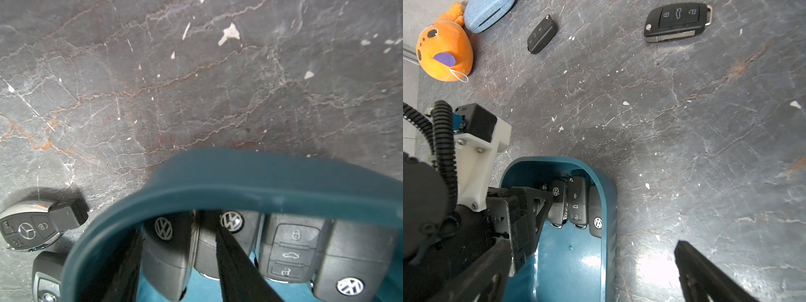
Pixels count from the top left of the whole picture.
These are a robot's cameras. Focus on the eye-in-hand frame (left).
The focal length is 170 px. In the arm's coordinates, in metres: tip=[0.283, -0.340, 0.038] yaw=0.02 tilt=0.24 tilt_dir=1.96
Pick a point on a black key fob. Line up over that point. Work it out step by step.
Black key fob: at (163, 248)
Spot straight below the gripper: (178, 240)
Gap right in the picture: about -0.008 m
Gap up in the picture: about -0.003 m
Picture right, in the arm's axes = (cos(yaw), sin(yaw)) = (cos(0.02), sin(0.02)) = (1.000, 0.020)
Picture up, in the arm's axes = (-sin(yaw), cos(yaw)) = (-0.020, 1.000)
Move = gap right * picture right + gap up * picture up = -0.008 * (1.000, 0.020) + (-0.003) * (-0.020, 1.000) = (-0.008, -0.003) m
Goal = tip + move = (0.283, -0.340) + (-0.008, -0.003) = (0.275, -0.343) m
Distance to move = sqrt((-0.008)^2 + (-0.003)^2) = 0.009 m
Lined up already (within 0.02 m)? 0.009 < 0.02, so yes
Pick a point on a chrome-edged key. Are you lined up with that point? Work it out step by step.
Chrome-edged key: at (27, 232)
Spot straight below the gripper: (178, 240)
Gap right in the picture: about -0.109 m
Gap up in the picture: about -0.012 m, ignoring height (the point only appears above the landing spot because of the viewpoint)
Picture right, in the arm's axes = (cos(yaw), sin(yaw)) = (cos(0.02), sin(0.02)) = (1.000, 0.020)
Picture up, in the arm's axes = (-sin(yaw), cos(yaw)) = (-0.020, 1.000)
Move = gap right * picture right + gap up * picture up = -0.109 * (1.000, 0.020) + (-0.012) * (-0.020, 1.000) = (-0.109, -0.014) m
Goal = tip + move = (0.283, -0.340) + (-0.109, -0.014) = (0.174, -0.354) m
Distance to move = sqrt((-0.109)^2 + (-0.014)^2) = 0.110 m
Lined up (within 0.02 m)? 0.110 >= 0.02, so no
